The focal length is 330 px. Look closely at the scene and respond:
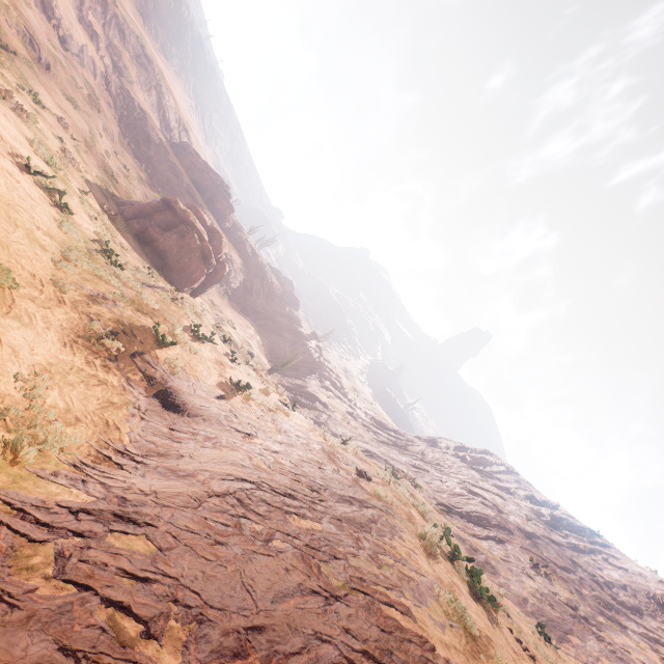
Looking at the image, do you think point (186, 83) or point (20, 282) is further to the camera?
point (186, 83)

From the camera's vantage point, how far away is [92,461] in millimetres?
5312

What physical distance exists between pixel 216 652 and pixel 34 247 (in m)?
9.62

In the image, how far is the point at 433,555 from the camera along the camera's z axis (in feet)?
24.7

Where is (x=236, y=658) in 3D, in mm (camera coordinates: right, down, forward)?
(-924, 3142, 3197)

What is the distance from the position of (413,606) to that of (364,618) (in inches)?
45.8

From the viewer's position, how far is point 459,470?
127 feet

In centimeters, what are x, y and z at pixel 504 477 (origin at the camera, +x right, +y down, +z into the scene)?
(2276, 1921, 4375)

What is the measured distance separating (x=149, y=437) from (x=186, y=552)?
339 cm

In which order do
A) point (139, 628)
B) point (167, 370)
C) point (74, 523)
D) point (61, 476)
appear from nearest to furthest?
point (139, 628) < point (74, 523) < point (61, 476) < point (167, 370)

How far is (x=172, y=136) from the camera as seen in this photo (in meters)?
54.3

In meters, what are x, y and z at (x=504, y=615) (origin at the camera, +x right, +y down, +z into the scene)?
(4.66, 7.66, 8.96)

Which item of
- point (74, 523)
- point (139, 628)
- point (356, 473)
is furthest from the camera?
point (356, 473)

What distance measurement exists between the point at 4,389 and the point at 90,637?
3939 mm

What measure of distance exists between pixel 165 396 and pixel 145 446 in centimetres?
195

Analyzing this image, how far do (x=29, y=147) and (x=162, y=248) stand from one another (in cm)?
1080

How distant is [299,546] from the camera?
5.11 m

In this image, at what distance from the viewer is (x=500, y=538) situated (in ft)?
70.6

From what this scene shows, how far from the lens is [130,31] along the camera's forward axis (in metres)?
45.4

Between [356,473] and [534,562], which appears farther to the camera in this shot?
[534,562]

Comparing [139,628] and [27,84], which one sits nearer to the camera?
[139,628]

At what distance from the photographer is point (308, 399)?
1531 inches

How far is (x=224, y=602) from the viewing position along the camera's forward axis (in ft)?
11.9
